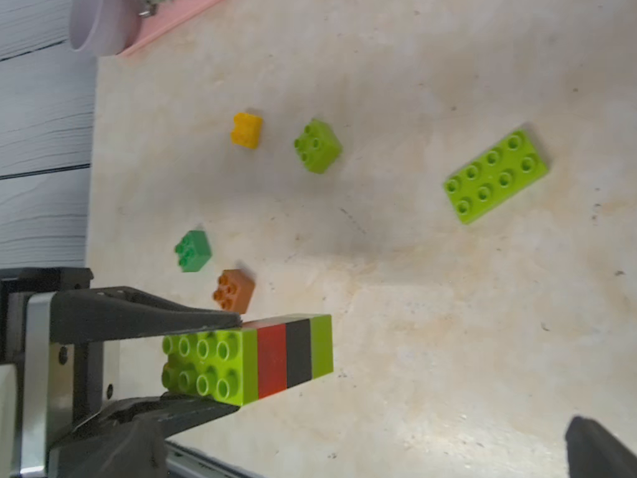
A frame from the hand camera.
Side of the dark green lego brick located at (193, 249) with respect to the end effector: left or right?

Left

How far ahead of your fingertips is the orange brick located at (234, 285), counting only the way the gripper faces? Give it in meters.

About 0.262 m

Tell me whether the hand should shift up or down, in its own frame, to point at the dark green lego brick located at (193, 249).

Down

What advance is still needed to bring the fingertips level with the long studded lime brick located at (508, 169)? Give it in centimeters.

About 18.6 cm

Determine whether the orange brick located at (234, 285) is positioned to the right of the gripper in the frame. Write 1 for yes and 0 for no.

0

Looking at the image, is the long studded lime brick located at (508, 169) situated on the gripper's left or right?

Right

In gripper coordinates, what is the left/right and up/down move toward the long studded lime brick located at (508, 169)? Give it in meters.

0.090 m right; 0.021 m down

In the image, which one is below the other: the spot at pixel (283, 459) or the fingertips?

The spot at pixel (283, 459)

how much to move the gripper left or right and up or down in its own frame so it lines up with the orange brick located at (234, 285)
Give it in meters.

0.130 m left; 0.171 m down

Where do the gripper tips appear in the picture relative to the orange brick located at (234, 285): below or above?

Below

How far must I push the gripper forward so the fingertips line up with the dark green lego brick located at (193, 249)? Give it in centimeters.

About 31.7 cm

